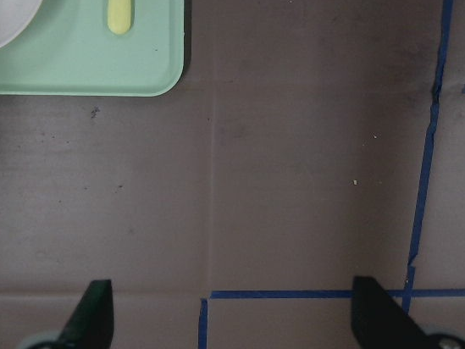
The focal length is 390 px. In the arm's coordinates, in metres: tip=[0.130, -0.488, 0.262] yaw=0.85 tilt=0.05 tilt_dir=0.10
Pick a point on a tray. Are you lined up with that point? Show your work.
Tray: at (66, 54)
Going straight down, the gripper lands at: (205, 167)
Offset right in the image ≈ -0.136 m
Offset up in the image ≈ 0.120 m
Image right, in the arm's axes = (cos(yaw), sin(yaw)) = (cos(0.85), sin(0.85)) = (0.660, 0.751)
Image up, in the arm's axes = (-sin(yaw), cos(yaw)) = (-0.751, 0.660)
Move = offset right × image right + offset up × image up = -0.136 × (0.660, 0.751) + 0.120 × (-0.751, 0.660) = (-0.180, -0.023) m
Goal = tip + move = (0.130, -0.488) + (-0.180, -0.023) = (-0.050, -0.511) m
Length of the move = √((-0.180)² + (-0.023)²) = 0.181 m
Lined up (within 0.02 m)? 0.181 ≥ 0.02, so no
